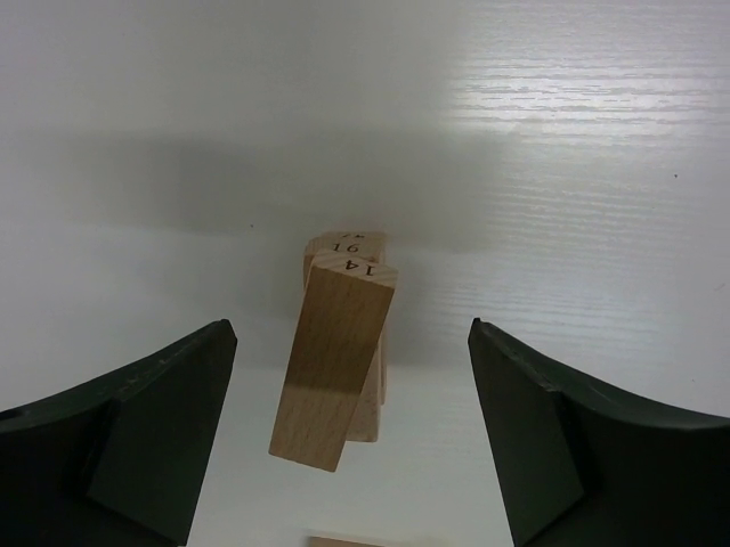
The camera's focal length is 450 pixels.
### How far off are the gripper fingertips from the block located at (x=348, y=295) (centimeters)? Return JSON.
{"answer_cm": 2.6}

